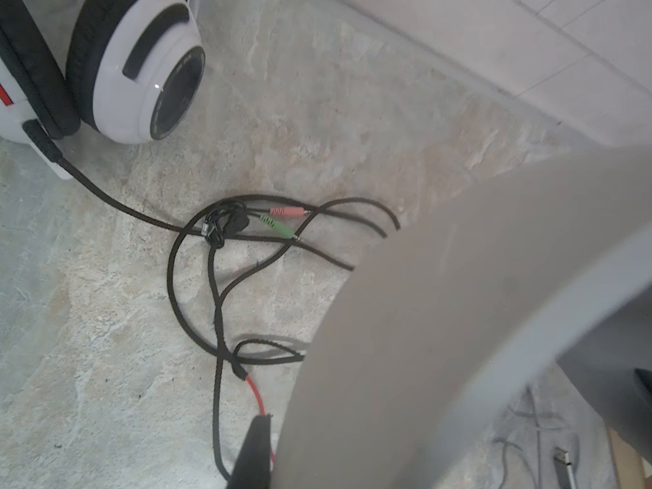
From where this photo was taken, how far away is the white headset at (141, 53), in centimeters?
The camera is 16.9 cm from the white headset at (141, 53).
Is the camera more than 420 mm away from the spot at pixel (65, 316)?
no
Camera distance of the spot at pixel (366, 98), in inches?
14.1 in or so.
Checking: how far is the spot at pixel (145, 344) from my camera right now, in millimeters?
About 235 mm from the camera.
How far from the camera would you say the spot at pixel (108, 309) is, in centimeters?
About 22.4 cm.
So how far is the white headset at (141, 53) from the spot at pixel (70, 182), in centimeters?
11.7 cm
